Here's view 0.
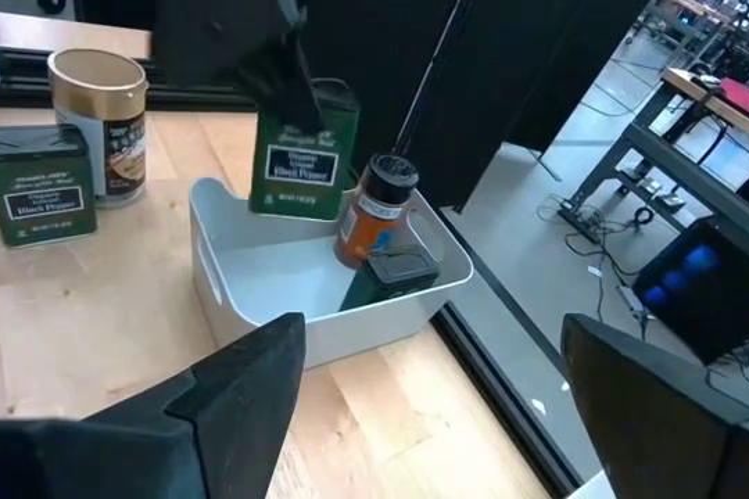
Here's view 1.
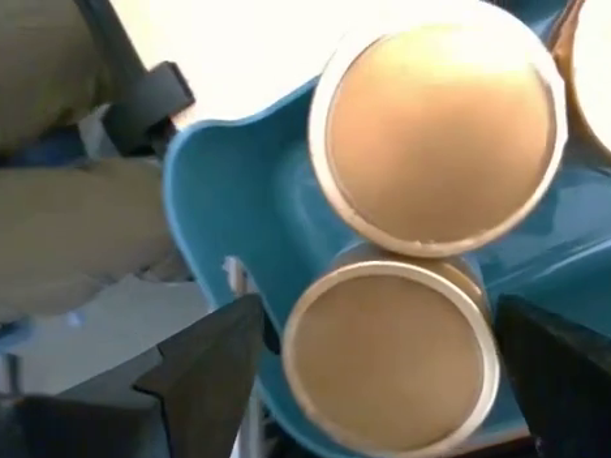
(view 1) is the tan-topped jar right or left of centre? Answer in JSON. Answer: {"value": "right"}
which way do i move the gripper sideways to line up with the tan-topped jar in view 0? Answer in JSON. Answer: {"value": "left"}
